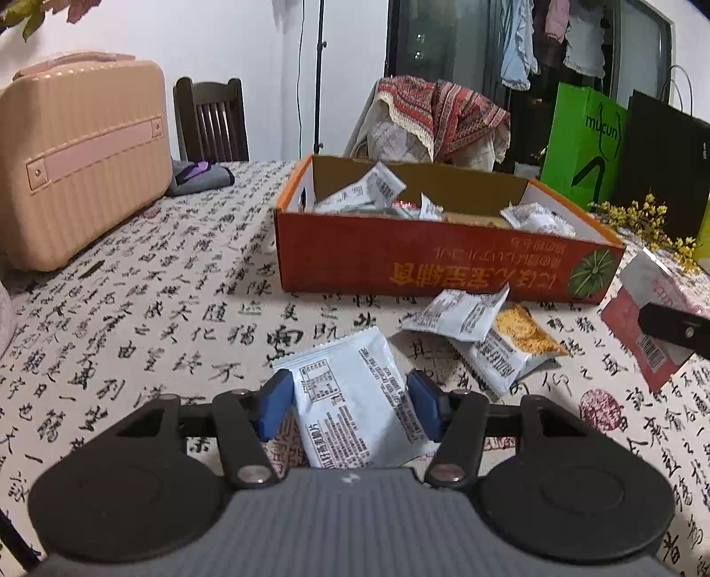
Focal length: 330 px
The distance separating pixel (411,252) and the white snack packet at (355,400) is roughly 14 cm.
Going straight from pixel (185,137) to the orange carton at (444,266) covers 81 cm.
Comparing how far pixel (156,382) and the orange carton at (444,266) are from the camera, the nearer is pixel (156,382).
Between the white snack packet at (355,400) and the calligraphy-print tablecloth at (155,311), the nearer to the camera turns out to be the white snack packet.
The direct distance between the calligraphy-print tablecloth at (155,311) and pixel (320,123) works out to 167 cm.
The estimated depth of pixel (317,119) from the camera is 156 cm.
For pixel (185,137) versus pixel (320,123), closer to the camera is pixel (185,137).
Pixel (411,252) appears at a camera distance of 24 cm.
